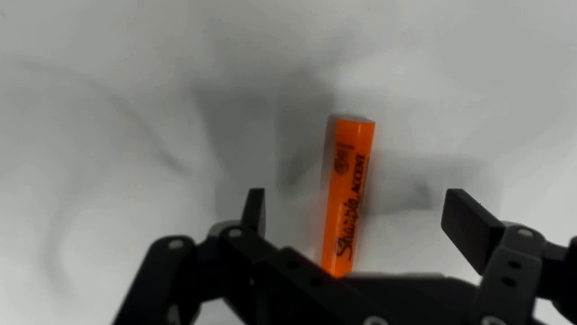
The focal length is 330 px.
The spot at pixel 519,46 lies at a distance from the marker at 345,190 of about 10.6 cm.
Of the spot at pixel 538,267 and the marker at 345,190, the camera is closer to the spot at pixel 538,267.
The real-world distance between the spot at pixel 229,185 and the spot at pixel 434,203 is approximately 10.9 cm.
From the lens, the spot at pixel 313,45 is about 15.5 cm away.
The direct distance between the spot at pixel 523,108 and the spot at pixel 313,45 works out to 10.8 cm.
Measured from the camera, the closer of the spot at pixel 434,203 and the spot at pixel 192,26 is the spot at pixel 192,26.
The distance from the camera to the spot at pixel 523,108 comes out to 16.3 cm.
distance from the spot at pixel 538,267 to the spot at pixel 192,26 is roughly 15.8 cm
